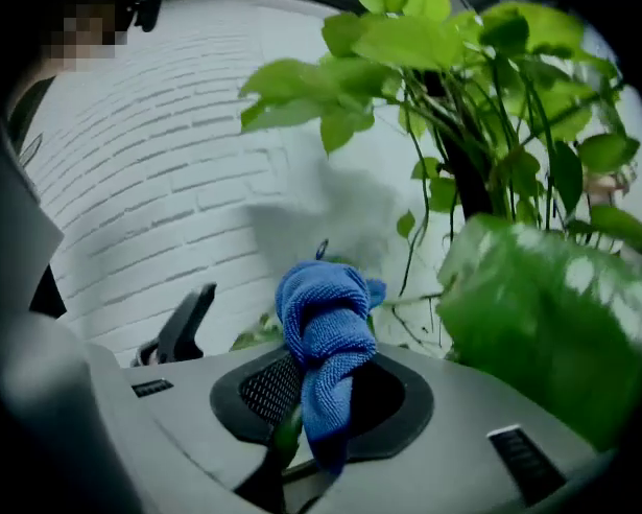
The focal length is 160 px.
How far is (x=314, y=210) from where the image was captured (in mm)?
443

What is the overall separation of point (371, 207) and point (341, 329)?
0.518m

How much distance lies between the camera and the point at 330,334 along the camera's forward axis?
7.1 centimetres

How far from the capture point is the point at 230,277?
14.28 inches

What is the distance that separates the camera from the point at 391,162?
1.821ft

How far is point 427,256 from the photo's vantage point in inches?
25.96

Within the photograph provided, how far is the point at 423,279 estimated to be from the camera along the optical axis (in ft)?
2.141

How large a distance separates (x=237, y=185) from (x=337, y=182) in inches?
11.51

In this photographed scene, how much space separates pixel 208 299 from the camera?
126mm

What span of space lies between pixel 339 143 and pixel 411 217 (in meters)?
0.336

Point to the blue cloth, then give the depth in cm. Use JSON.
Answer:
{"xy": [326, 314], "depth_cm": 8.0}

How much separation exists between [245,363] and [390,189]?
65.5cm

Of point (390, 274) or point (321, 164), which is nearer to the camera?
point (321, 164)

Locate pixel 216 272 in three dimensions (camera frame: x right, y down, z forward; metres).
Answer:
(-0.257, 0.037, 0.350)

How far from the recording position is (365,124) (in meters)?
0.350

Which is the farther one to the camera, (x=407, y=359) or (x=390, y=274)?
(x=390, y=274)

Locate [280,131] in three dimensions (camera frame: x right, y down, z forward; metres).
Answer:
(-0.125, -0.379, 0.396)

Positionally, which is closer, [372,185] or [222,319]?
[222,319]
